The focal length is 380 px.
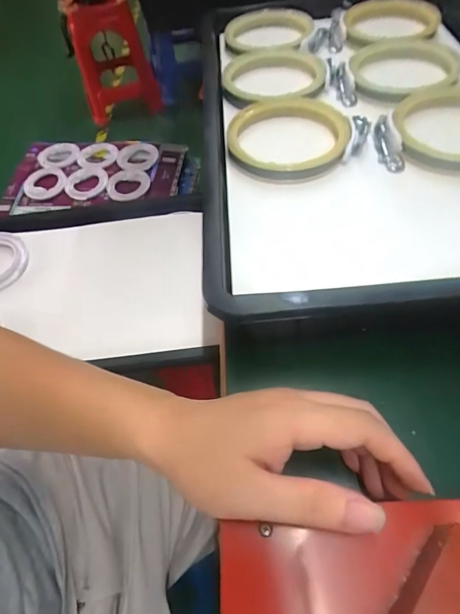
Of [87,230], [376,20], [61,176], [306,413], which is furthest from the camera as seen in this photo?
[61,176]

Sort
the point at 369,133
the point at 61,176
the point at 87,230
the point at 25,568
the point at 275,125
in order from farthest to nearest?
1. the point at 61,176
2. the point at 87,230
3. the point at 275,125
4. the point at 369,133
5. the point at 25,568

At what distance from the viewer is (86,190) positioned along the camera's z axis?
1.16m

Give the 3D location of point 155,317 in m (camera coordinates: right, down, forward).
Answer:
(-0.162, 0.022, 0.818)

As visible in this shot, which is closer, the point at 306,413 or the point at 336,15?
the point at 306,413

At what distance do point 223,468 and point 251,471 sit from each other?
0.055ft

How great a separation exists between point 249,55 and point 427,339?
0.41 metres

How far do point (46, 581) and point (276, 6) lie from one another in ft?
2.53

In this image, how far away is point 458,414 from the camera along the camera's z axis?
336 mm

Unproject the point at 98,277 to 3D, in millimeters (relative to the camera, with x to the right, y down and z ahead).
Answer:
(-275, -61, 790)

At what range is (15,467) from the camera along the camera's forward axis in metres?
0.42

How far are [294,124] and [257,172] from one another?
10.9 centimetres

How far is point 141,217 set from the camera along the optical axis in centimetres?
75.1

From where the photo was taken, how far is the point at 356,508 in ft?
0.64

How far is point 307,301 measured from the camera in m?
0.26

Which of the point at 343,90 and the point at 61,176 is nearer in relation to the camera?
the point at 343,90

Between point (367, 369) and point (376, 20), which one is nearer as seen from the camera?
point (367, 369)

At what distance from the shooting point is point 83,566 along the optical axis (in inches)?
15.79

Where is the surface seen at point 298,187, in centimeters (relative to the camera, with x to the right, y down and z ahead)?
(6.7, -11.7, 37.0)

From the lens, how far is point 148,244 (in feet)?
2.55

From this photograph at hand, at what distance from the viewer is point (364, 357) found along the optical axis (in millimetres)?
336

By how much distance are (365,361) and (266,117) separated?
287 millimetres

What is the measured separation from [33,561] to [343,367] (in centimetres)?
33.6
